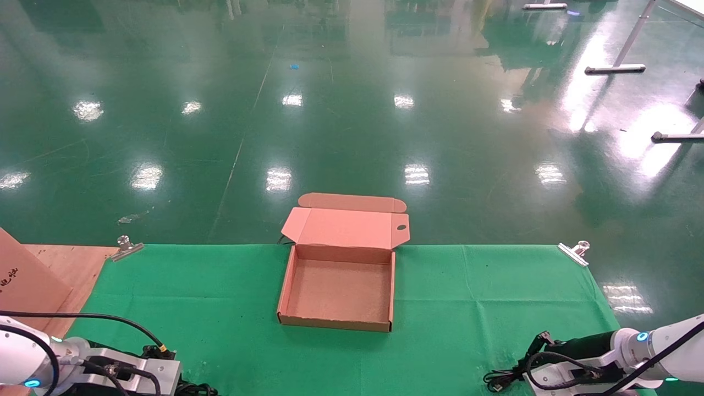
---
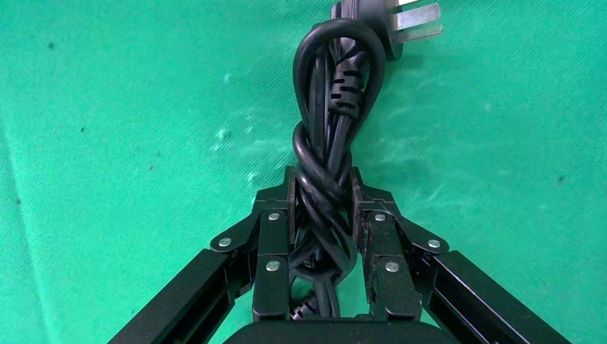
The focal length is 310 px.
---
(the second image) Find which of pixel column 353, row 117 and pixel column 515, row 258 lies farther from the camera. Pixel column 515, row 258
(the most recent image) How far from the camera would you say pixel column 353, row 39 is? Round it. 13 centimetres
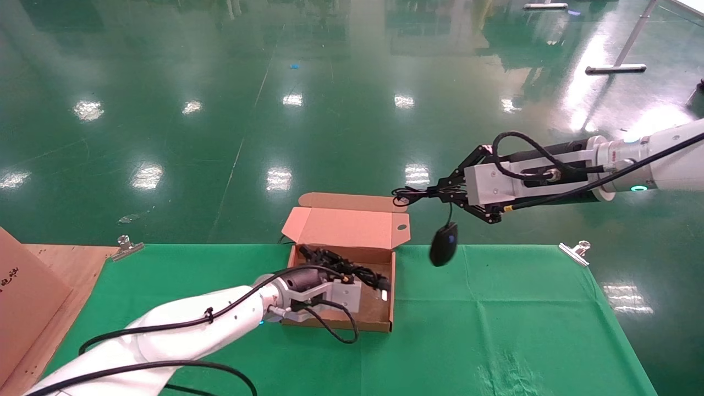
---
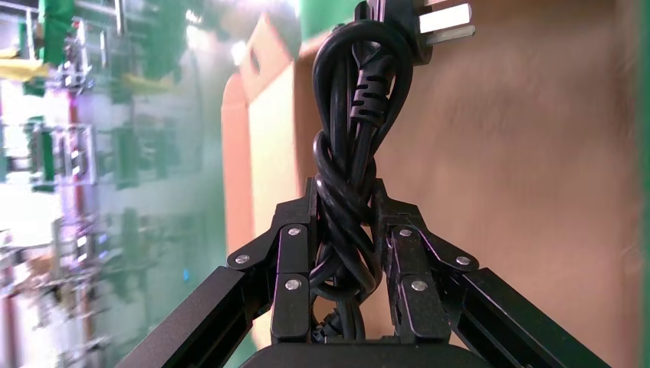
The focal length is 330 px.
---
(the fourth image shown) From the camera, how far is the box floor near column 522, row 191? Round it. 19 centimetres
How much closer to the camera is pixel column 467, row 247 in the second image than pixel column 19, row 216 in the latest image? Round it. 422 centimetres
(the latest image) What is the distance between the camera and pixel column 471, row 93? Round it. 20 centimetres
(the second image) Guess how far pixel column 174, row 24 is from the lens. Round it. 17 centimetres
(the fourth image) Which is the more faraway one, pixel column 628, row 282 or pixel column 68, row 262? Pixel column 68, row 262
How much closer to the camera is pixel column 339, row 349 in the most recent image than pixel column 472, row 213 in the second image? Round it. 10 centimetres
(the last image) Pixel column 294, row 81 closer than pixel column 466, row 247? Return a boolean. False
